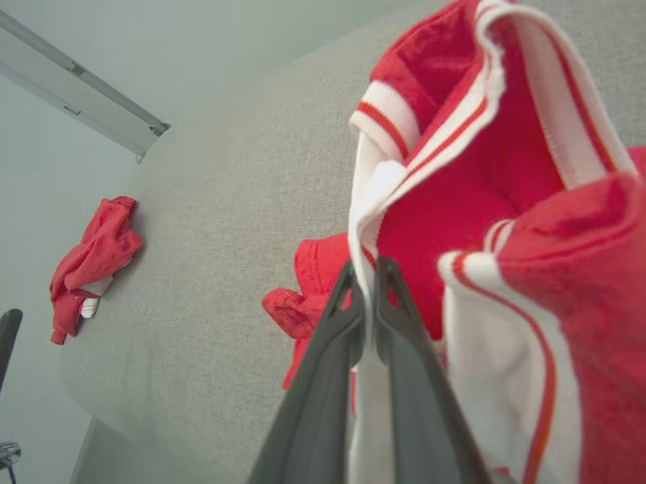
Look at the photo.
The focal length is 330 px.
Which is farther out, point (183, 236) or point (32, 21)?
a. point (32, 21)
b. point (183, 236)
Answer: a.
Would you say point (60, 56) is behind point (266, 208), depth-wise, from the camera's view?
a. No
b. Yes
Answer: b.
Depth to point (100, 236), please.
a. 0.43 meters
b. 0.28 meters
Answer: a.
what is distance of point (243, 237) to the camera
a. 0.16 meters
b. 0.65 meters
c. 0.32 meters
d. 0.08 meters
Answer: c.
